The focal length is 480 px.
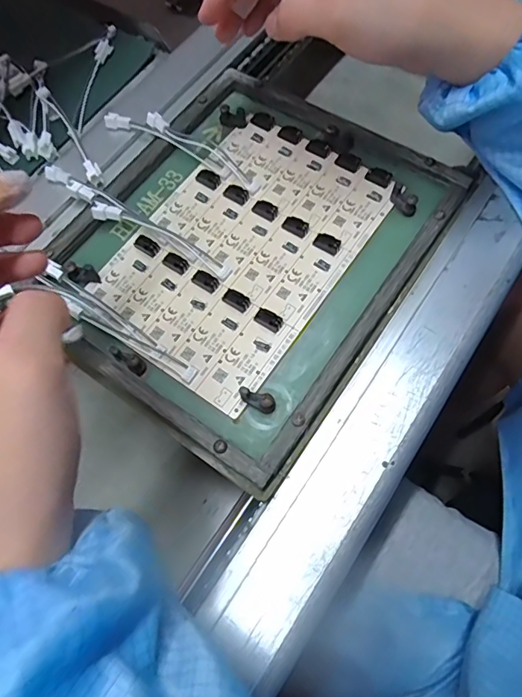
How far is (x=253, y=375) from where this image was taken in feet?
0.922

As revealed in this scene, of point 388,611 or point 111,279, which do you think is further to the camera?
point 388,611

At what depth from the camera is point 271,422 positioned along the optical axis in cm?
26.9

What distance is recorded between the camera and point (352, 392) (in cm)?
26.8

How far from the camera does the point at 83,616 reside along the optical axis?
0.135 metres

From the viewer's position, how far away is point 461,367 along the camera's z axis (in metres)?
0.267

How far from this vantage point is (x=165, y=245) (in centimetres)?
31.3

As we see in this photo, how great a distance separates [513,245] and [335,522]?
0.199m

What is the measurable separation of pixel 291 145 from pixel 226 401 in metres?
0.193

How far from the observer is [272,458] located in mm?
251

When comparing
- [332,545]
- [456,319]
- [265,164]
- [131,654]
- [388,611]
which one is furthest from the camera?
[388,611]

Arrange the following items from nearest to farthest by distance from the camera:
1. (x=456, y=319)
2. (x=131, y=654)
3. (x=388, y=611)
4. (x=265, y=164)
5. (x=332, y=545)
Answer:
(x=131, y=654) → (x=332, y=545) → (x=456, y=319) → (x=265, y=164) → (x=388, y=611)

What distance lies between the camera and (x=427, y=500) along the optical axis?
465 millimetres

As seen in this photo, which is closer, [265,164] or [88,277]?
[88,277]

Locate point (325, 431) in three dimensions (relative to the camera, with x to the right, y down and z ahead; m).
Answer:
(0.035, 0.045, 0.261)

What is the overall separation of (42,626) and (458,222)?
0.301 m

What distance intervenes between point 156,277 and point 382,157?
6.91 inches

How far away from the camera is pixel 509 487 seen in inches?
18.36

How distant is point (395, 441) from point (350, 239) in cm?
13.5

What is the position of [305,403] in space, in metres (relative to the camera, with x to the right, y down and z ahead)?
(0.024, 0.030, 0.263)

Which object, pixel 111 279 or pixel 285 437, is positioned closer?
pixel 285 437

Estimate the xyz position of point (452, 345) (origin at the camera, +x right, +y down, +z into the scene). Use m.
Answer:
(0.107, -0.001, 0.271)

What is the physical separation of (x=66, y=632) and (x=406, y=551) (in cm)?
34.2
